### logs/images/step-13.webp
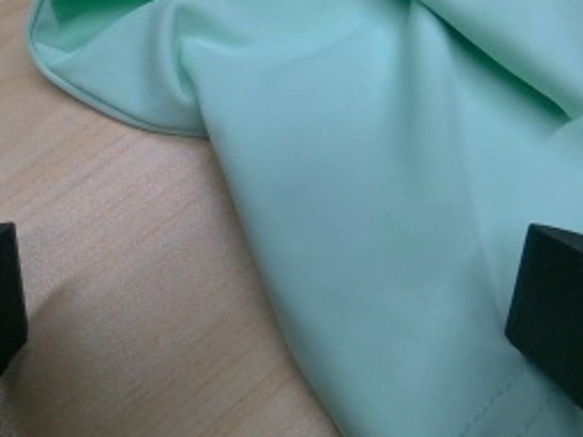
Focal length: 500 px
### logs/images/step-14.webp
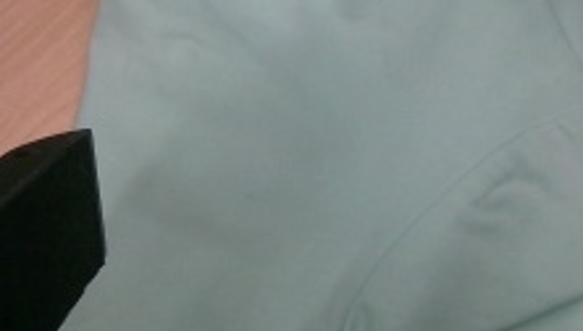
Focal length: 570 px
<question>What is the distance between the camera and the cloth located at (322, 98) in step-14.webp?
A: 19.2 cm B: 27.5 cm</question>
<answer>A</answer>
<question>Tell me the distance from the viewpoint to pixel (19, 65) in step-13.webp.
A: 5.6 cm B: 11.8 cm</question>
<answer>B</answer>
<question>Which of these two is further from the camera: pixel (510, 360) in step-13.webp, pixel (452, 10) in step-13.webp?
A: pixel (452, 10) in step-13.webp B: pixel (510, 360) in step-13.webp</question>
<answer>A</answer>
